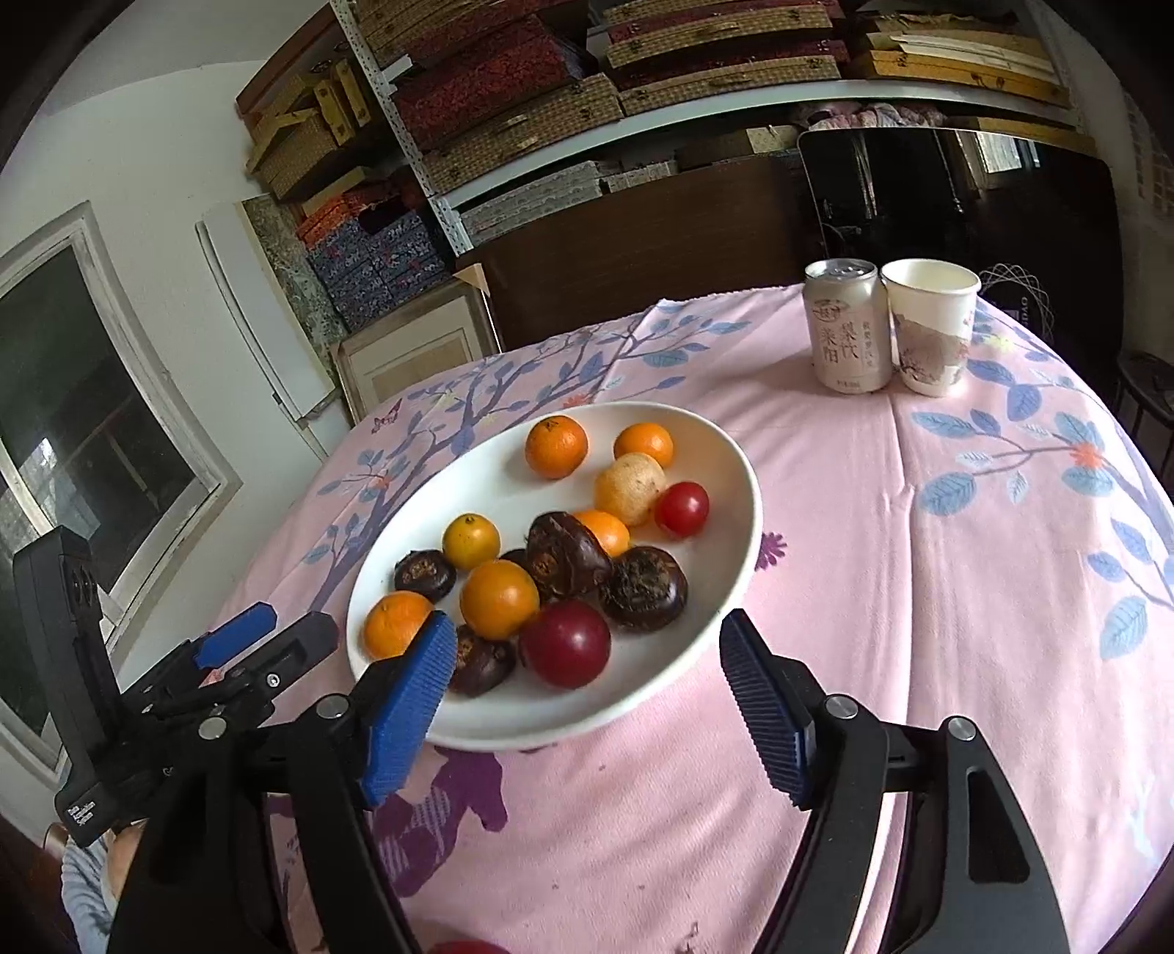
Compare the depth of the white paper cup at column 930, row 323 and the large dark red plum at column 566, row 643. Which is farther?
white paper cup
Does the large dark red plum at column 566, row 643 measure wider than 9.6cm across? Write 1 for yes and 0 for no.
0
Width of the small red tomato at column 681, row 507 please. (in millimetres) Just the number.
28
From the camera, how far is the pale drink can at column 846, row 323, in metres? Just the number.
0.252
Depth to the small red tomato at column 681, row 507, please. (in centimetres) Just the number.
23.2
